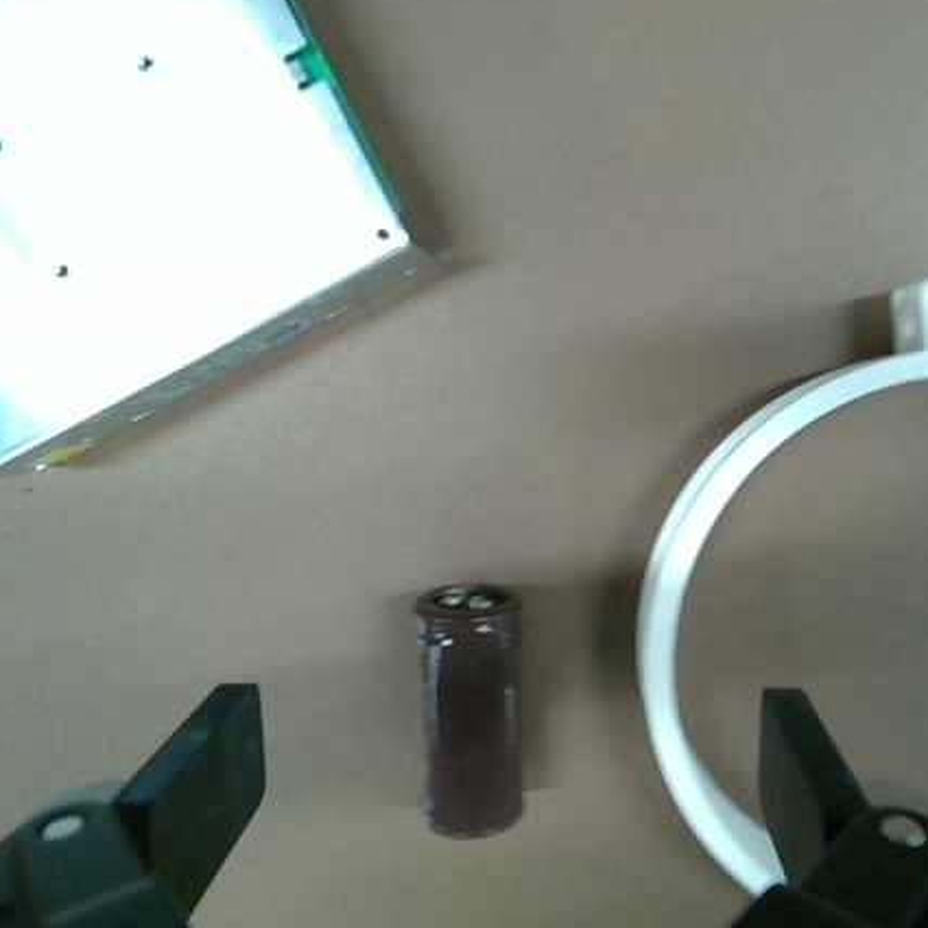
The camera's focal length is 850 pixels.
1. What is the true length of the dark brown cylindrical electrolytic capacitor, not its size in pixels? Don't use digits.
seven centimetres
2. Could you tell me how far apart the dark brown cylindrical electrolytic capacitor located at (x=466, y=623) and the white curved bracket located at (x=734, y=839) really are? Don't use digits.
nine centimetres
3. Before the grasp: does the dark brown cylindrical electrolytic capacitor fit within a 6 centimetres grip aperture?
yes
